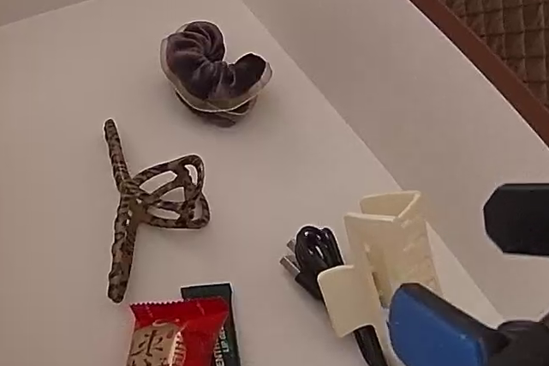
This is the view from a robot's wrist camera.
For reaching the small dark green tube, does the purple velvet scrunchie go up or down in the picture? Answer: down
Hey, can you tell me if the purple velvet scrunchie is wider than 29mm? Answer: yes
